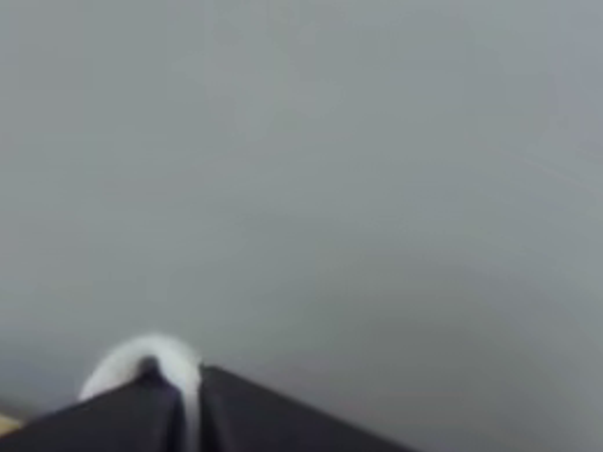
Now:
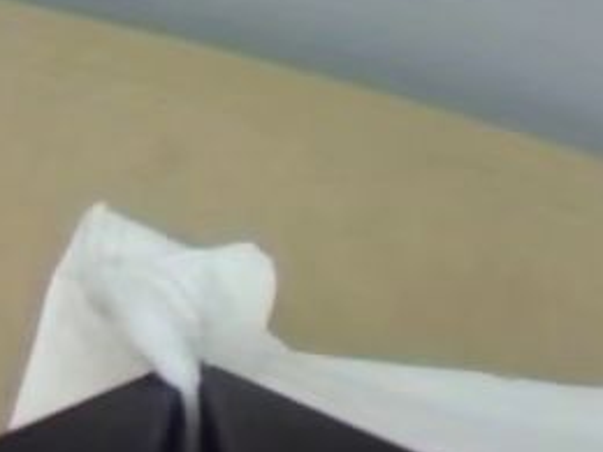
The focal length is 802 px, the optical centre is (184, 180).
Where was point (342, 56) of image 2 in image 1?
out of view
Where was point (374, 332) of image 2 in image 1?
out of view
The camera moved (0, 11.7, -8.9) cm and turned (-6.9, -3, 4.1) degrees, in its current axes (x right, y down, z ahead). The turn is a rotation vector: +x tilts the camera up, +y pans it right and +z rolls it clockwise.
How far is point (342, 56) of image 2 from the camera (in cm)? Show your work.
Match in image 1: out of view, so can't triangulate
Depth by eye ≈ 36.2 cm
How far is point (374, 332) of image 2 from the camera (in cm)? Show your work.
Match in image 1: out of view, so can't triangulate
Depth by eye ≈ 26.1 cm
